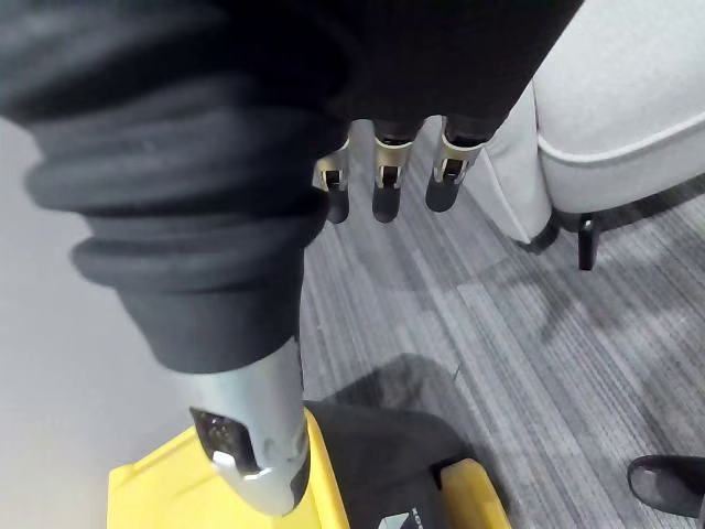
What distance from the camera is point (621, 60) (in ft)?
0.826

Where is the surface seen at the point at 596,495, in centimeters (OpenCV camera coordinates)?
(34.9, 30.5, 45.2)

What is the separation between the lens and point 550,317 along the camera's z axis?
1.820ft

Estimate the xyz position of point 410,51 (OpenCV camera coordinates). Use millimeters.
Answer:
(12, -41, 60)

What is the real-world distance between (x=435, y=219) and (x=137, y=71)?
0.744 m

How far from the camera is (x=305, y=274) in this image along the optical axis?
0.925m

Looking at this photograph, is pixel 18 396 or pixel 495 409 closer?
pixel 18 396

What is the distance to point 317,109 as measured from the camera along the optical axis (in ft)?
0.161

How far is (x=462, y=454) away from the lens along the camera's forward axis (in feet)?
1.844

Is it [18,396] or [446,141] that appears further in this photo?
[18,396]

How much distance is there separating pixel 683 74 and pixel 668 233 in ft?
1.215

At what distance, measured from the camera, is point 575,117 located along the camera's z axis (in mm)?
276

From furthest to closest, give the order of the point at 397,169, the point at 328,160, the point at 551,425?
1. the point at 551,425
2. the point at 397,169
3. the point at 328,160

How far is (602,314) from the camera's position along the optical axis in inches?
20.31

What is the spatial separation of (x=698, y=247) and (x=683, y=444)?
0.276 meters

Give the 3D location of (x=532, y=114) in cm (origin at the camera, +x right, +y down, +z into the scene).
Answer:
(16.0, -13.7, 28.2)

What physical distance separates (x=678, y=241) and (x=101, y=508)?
861 millimetres

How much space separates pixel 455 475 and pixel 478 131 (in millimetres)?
549

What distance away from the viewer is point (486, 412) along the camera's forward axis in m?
0.561

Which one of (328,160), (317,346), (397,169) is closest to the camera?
(328,160)

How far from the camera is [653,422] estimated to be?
44.4 centimetres

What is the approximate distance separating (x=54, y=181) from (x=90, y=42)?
0.067 feet

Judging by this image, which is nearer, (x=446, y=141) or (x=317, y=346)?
(x=446, y=141)
